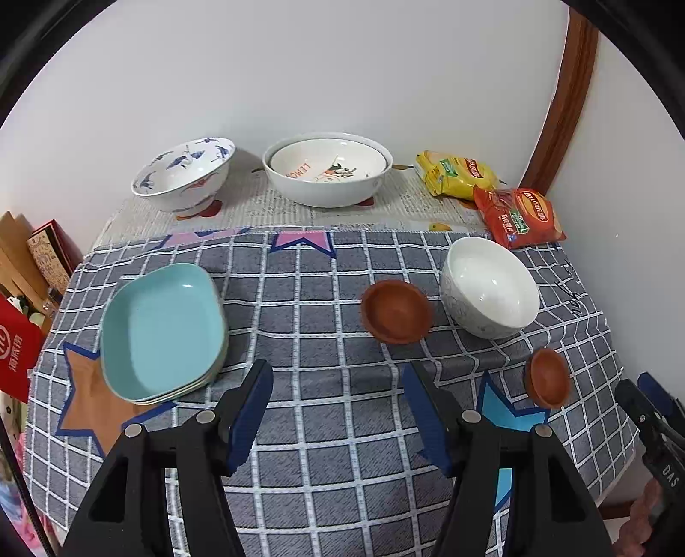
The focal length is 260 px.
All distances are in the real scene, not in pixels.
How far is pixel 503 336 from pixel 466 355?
0.04 m

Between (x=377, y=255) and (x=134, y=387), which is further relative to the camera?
(x=377, y=255)

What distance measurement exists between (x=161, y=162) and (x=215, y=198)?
13.7 cm

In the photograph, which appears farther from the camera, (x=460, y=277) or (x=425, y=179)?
(x=425, y=179)

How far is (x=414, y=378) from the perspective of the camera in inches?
3.84

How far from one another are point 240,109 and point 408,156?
0.34 meters

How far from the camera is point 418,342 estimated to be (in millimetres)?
260

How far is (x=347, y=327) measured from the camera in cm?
26.7

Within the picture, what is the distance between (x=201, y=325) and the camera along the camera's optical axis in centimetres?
24.0

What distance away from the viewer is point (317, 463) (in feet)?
0.62

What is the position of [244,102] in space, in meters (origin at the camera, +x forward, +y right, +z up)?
(0.344, -0.162, 0.340)

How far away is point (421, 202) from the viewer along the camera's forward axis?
40.6 cm

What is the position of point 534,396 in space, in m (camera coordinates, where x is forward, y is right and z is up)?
(0.208, 0.209, -0.104)

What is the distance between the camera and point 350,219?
35.3 centimetres

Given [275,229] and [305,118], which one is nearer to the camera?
[275,229]

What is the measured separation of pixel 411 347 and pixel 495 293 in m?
0.13

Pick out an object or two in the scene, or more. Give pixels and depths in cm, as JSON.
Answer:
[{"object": "brown bowl", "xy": [395, 310], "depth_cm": 27.0}, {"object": "white bowl", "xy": [490, 285], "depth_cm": 28.2}, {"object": "blue-patterned bowl", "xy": [184, 173], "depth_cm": 38.5}]

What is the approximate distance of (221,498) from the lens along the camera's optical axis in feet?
0.15
